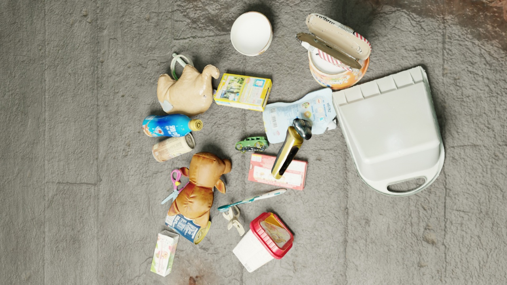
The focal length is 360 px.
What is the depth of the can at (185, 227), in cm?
103.0
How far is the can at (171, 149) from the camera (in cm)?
105.3
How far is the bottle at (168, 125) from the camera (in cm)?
101.1
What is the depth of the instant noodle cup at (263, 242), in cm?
94.7
